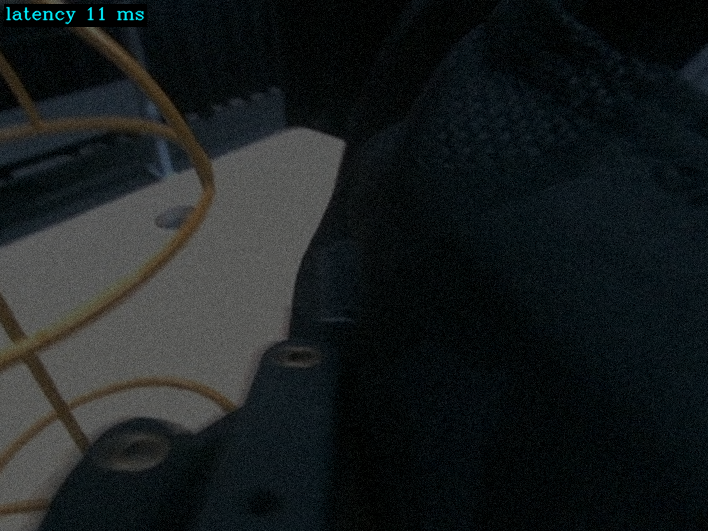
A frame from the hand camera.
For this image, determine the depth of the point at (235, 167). The point at (235, 167) lies at roughly 57.9 centimetres from the camera.
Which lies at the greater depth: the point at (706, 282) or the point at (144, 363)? Ranking the point at (706, 282) and the point at (144, 363) by depth, the farther comes out as the point at (144, 363).
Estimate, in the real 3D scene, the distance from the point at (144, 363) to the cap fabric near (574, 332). The distance separating the point at (144, 363) and the cap fabric near (574, 332) is roughly 32.7 centimetres.
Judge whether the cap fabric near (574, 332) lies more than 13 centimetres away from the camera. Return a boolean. False
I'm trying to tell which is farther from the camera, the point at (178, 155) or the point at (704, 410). Of the point at (178, 155) and the point at (704, 410), the more remote from the camera is the point at (178, 155).
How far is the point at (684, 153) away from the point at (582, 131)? Going straight from the point at (684, 153) to the point at (582, 131) covers 1.2 centimetres.
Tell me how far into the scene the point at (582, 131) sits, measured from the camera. The depth of the point at (582, 131) is 6.7 centimetres.
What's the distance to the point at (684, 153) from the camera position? The point at (684, 153) appears at a camera distance of 6.3 centimetres.
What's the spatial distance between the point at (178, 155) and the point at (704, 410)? The 3D distance between the point at (178, 155) and the point at (704, 410) comes to 227.6 centimetres.
